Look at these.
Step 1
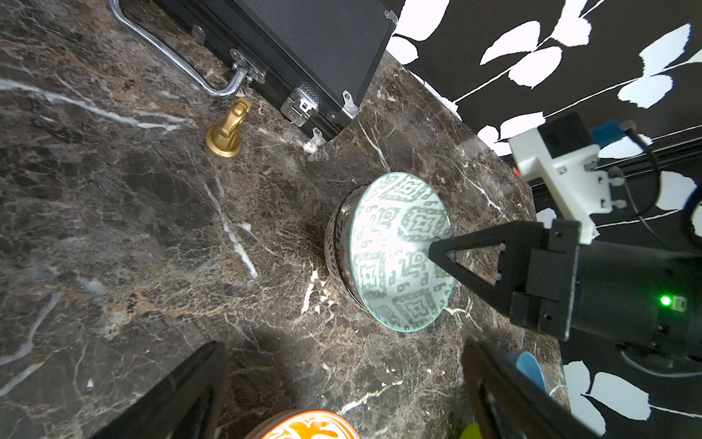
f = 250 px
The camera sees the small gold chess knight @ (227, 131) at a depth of 18.2 centimeters.
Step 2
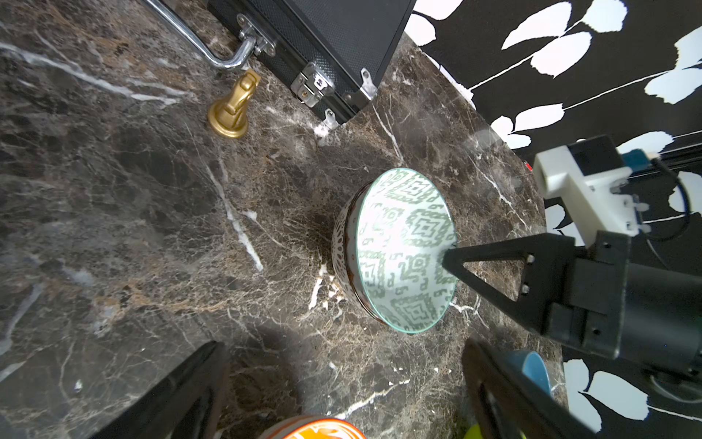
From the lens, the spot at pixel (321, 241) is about 23.1 centimeters away.
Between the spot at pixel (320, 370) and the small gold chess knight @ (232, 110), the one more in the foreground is the small gold chess knight @ (232, 110).
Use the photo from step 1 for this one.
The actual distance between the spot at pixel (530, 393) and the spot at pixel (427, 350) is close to 27.9 centimeters.
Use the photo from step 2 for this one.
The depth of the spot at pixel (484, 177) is 47.7 centimeters.
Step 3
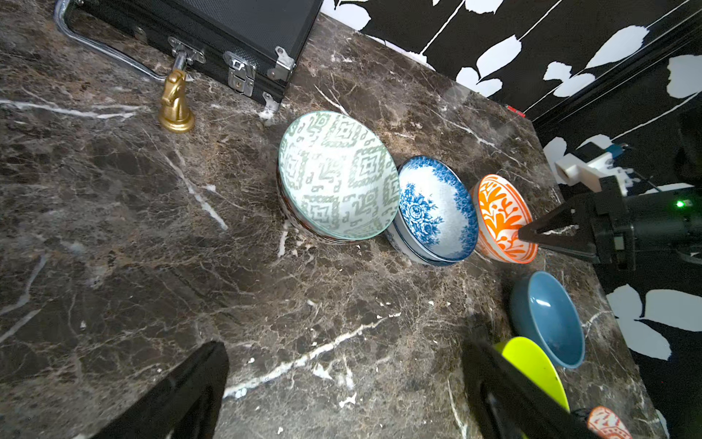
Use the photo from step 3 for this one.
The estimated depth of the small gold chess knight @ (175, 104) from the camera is 21.6 centimeters.
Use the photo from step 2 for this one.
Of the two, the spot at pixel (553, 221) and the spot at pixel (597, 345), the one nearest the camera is the spot at pixel (597, 345).
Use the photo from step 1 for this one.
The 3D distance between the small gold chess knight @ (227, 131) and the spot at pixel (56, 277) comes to 12.9 centimeters.
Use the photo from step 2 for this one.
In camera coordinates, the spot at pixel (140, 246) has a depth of 15.2 centimeters.
